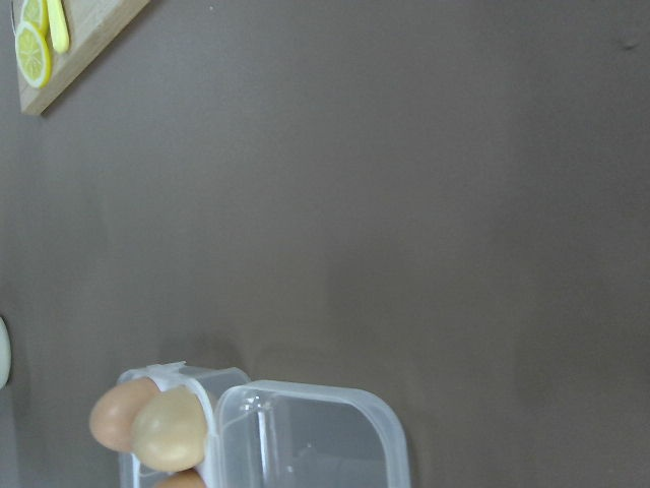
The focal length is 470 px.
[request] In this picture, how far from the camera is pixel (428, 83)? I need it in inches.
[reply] 7.9 in.
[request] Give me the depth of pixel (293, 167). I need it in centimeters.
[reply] 25.5 cm.
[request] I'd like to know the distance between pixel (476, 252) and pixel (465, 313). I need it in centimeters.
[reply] 2.6 cm.
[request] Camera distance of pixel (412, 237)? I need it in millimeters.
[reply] 208 mm.
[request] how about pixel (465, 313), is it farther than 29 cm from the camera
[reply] No.
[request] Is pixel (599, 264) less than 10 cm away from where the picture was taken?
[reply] No.
